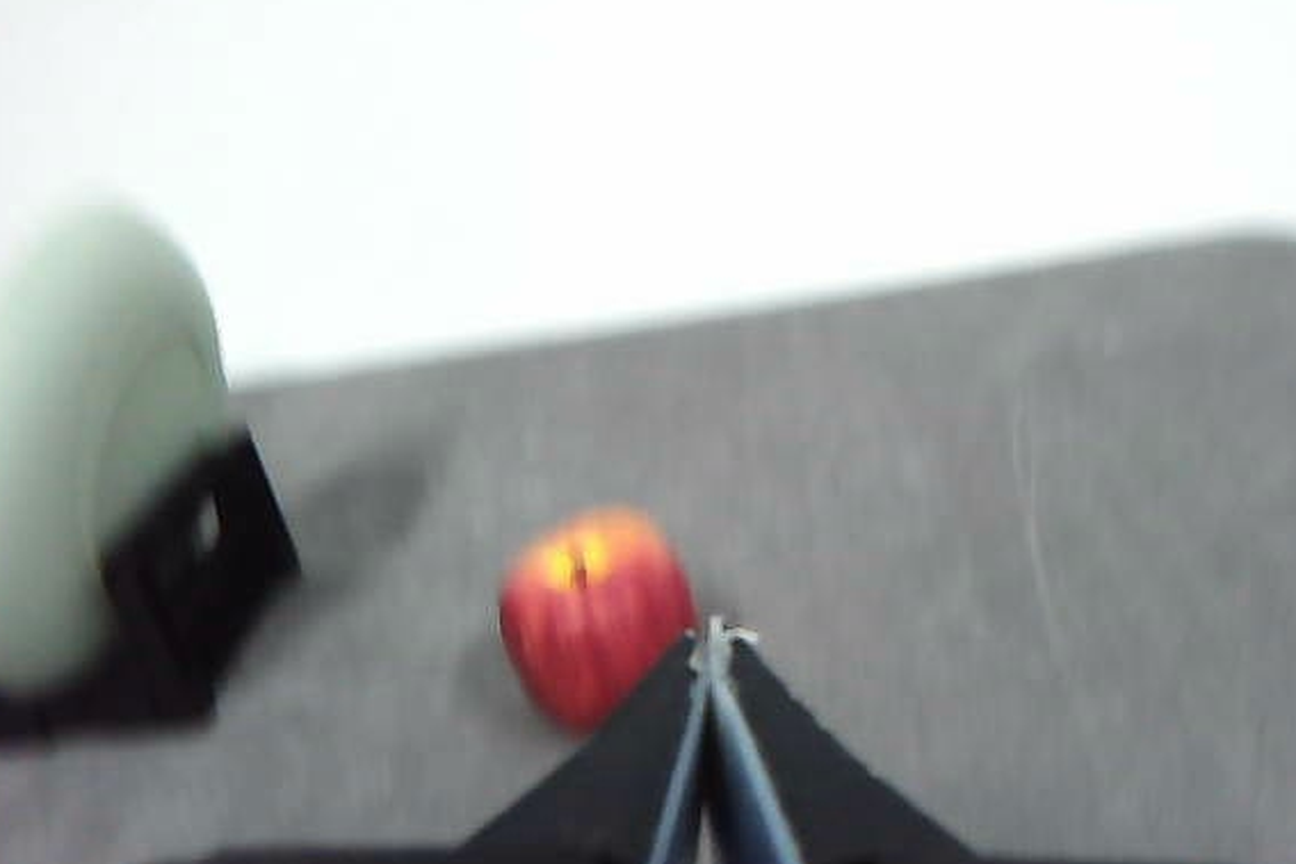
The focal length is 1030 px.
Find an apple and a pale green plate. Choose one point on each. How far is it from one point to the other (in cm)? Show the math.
Apple: pixel (594, 609), depth: about 36.7 cm
Pale green plate: pixel (76, 438), depth: about 37.2 cm
Gap in the image plane: about 19.6 cm
Depth gap = 37.2 - 36.7 = 0.5 cm
Total distance = sqrt(gap in the image plane^2 + depth gap^2) = sqrt(19.6^2 + 0.5^2) = 19.6 cm
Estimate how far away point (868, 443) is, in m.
0.562
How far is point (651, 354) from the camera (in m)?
0.733
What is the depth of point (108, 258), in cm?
38.7
